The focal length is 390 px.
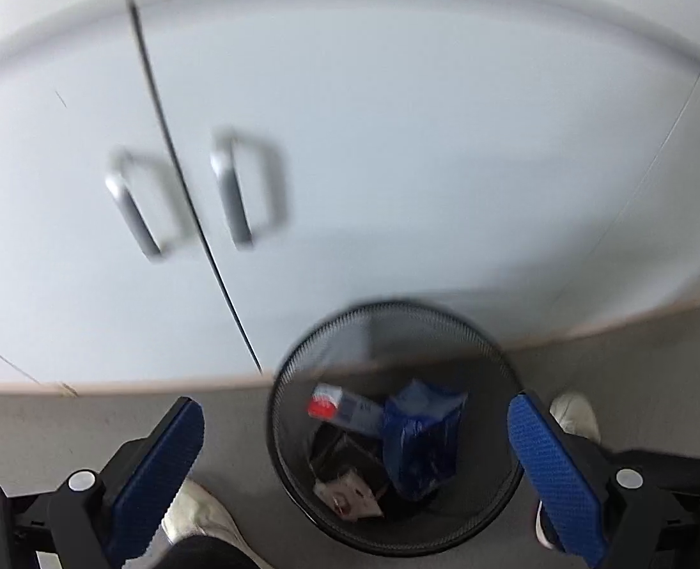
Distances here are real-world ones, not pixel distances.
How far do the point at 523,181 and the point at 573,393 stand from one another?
47.6cm

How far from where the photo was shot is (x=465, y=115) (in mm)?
234

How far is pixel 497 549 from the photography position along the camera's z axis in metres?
0.488

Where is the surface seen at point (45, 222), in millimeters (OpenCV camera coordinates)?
(-243, -50, 242)

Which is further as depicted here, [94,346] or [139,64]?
[94,346]

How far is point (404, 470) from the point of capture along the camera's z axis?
17.67 inches

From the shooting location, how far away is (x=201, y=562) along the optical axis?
327 millimetres

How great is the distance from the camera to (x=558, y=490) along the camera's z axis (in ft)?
0.240

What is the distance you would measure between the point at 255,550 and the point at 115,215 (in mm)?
501

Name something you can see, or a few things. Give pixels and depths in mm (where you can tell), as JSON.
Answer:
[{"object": "pale shoe", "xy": [208, 514], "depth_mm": 461}, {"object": "crumpled pale paper", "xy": [347, 502], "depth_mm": 427}, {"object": "white cabinet doors", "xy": [357, 149], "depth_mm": 251}, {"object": "blue crinkly wrapper", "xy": [422, 451], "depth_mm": 455}, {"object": "mesh wastebasket", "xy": [394, 533]}]

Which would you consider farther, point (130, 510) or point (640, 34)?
point (640, 34)

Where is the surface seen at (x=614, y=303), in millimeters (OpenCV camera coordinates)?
(451, 32, 565)

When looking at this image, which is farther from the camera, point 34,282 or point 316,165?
point 34,282

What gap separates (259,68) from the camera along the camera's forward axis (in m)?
0.189

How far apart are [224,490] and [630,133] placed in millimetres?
674

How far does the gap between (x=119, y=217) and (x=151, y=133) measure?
84mm

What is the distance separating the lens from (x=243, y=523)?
1.639ft

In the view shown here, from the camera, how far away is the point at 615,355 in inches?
26.13
